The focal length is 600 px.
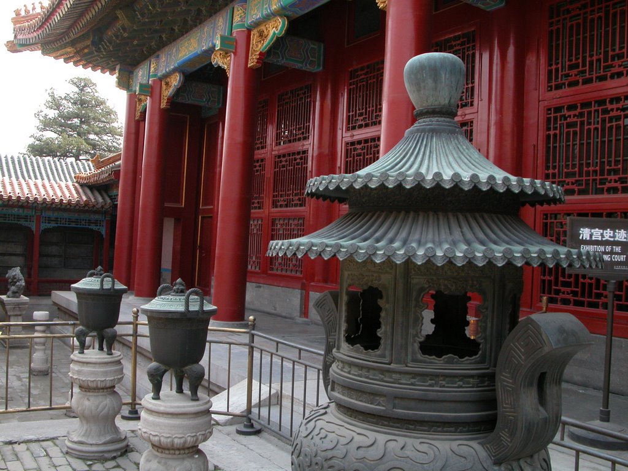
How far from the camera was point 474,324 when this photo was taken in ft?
13.6

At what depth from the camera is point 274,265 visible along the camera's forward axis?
11391 millimetres

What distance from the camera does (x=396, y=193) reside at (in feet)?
8.30

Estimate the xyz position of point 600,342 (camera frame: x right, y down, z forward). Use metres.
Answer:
(2.74, 1.02, 5.71)

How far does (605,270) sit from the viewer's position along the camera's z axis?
14.8ft

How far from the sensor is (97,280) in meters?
5.08

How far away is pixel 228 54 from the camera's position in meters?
9.61

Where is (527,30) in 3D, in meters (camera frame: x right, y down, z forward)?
(2.43, -2.33, 6.79)

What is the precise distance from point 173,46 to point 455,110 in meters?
10.4

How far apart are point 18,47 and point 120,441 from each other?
44.1 feet

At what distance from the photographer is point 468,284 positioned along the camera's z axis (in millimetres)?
2451

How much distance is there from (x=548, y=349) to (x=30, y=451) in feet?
13.9

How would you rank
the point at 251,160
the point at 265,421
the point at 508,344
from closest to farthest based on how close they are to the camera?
1. the point at 508,344
2. the point at 265,421
3. the point at 251,160

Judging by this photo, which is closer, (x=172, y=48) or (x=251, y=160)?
(x=251, y=160)

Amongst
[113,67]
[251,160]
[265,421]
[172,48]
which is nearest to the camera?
[265,421]

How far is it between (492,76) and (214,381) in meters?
4.74

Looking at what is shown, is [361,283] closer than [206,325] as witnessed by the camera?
Yes

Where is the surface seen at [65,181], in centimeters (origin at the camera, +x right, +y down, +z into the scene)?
(-804, -175, 1928)

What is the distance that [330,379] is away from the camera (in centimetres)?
298

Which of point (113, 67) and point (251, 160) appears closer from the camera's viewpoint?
point (251, 160)

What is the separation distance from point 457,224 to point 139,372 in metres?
7.10

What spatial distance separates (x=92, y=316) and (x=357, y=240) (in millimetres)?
3410

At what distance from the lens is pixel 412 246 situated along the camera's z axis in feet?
7.16
